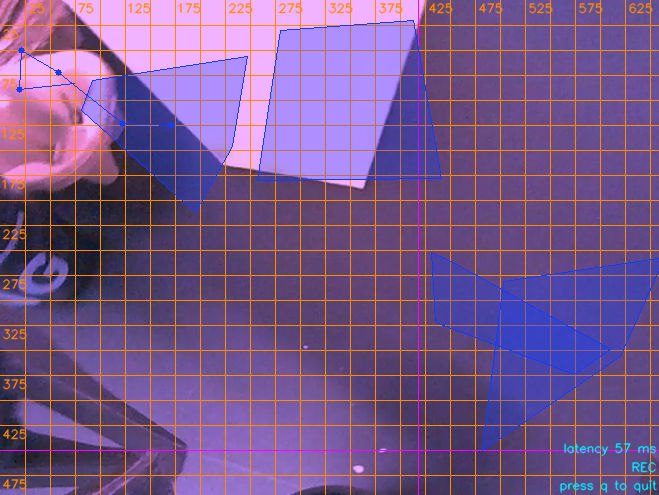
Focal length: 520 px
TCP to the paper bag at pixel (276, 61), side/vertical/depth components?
left: 5.8 centimetres / up: 6.7 centimetres / forward: 18.9 centimetres

